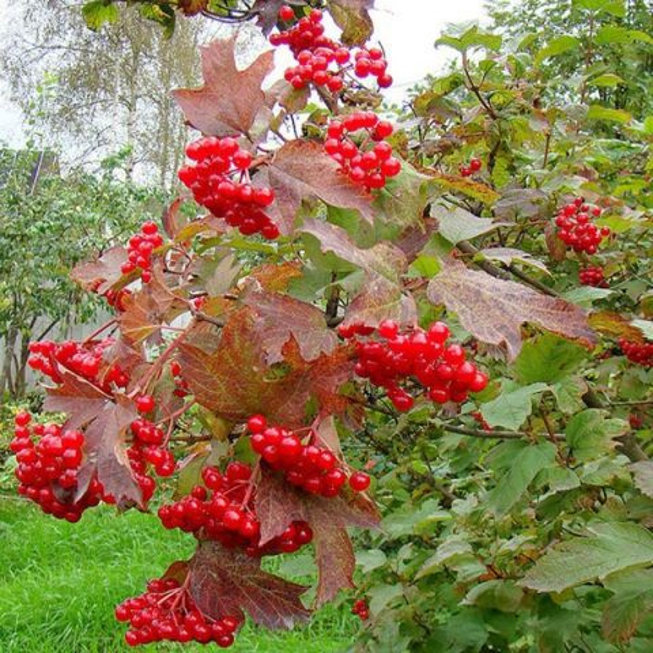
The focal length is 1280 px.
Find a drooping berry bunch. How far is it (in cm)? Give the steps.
Pixel: (230, 514)
Endpoints: (162, 506), (309, 542)
Apparent size = √((309 − 162)² + (542 − 506)²) = 151 px
Actual size ≈ 7.3 cm
Distance = focal length × actual size / apparent size = 1280 × 7.3 / 151 = 61.9 cm
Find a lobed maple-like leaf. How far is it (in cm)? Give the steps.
Pixel: (260, 382)
Endpoints: (180, 362), (339, 388)
Apparent size = √((339 − 180)² + (388 − 362)²) = 161 px
Actual size ≈ 7.6 cm
Distance = focal length × actual size / apparent size = 1280 × 7.6 / 161 = 60.4 cm
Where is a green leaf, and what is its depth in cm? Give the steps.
Pixel: (516, 471)
Endpoints: (489, 509), (540, 442)
Apparent size = √((540 − 489)² + (509 − 442)²) = 84 px
Actual size ≈ 4.8 cm
Distance = focal length × actual size / apparent size = 1280 × 4.8 / 84 = 73.1 cm
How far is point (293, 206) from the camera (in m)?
0.62
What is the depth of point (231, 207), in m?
0.62
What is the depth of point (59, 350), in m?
0.67
